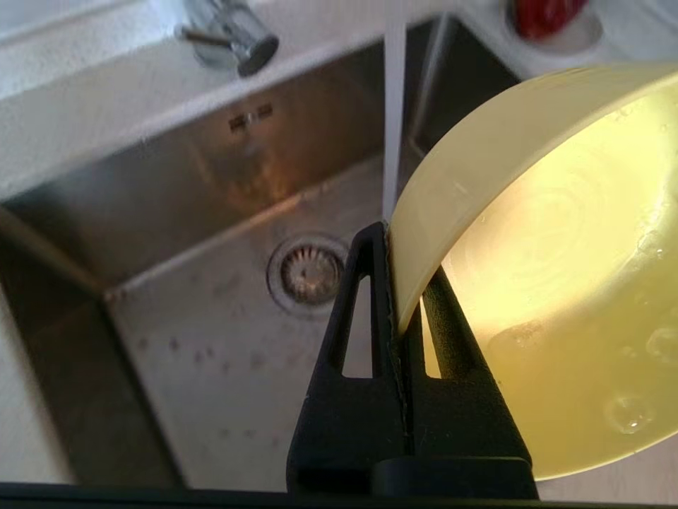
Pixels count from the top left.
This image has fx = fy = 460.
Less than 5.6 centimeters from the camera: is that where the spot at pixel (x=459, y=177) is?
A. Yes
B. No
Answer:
B
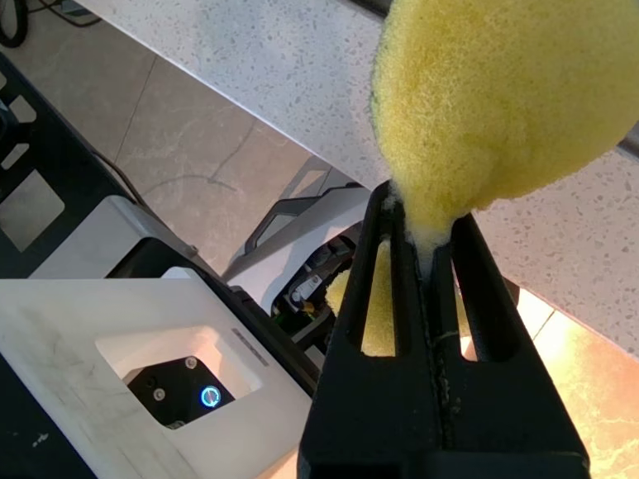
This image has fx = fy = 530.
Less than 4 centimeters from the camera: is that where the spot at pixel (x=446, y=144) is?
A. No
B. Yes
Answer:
A
